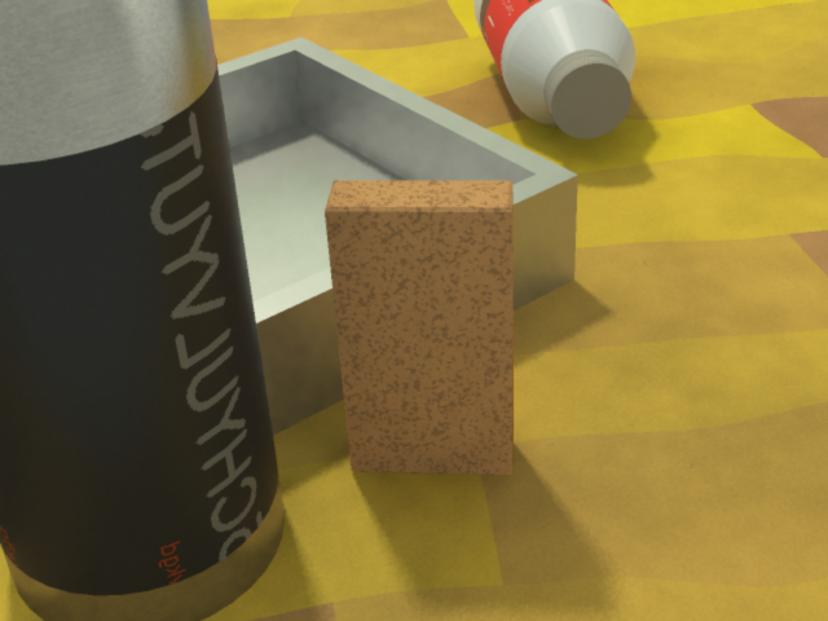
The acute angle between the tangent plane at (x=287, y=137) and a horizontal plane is 0°.
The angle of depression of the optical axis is 35°.
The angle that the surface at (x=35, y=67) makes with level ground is 90°.
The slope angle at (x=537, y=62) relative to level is 66°.
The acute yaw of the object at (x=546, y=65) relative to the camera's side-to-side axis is 83°.
